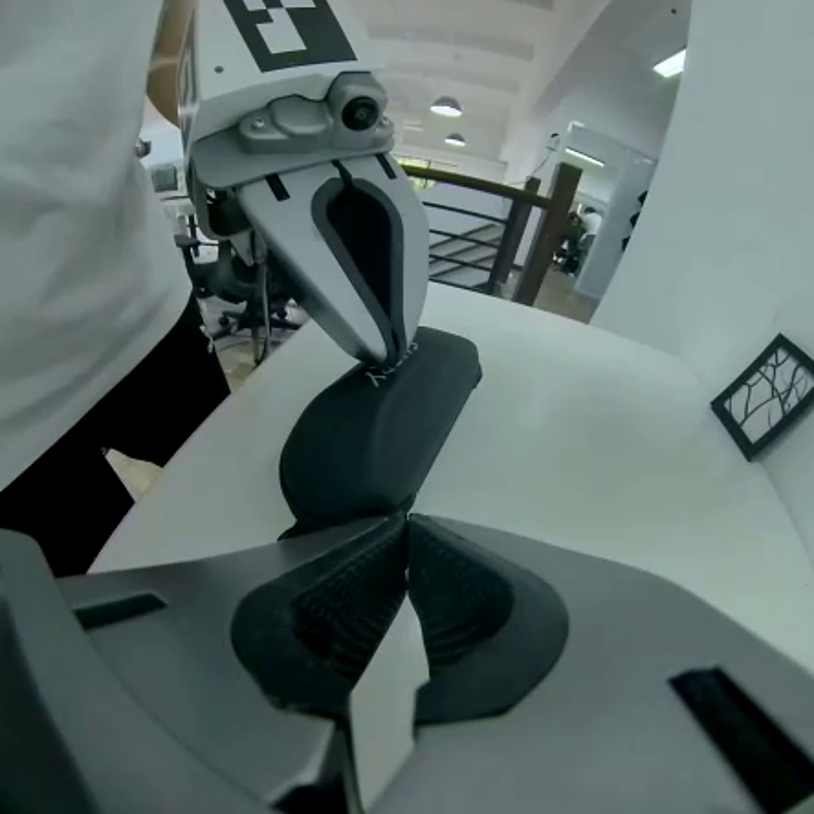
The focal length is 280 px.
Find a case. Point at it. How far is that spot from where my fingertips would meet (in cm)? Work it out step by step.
Where the fingertips would meet: pixel (394, 512), depth ≈ 10.7 cm
Case: pixel (374, 433), depth ≈ 13.0 cm
Forward = object depth − fingertip depth = 13.0 − 10.7 = 2.3 cm
Right of the fingertips ≈ -1.1 cm
Down from the fingertips ≈ -2.9 cm
Distance = √(forward² + right² + down²) = √(2.3² + (-1.1)² + (-2.9)²) = 3.9 cm
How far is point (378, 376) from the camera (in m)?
0.137
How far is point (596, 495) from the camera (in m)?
0.173
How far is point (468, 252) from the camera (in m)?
2.113
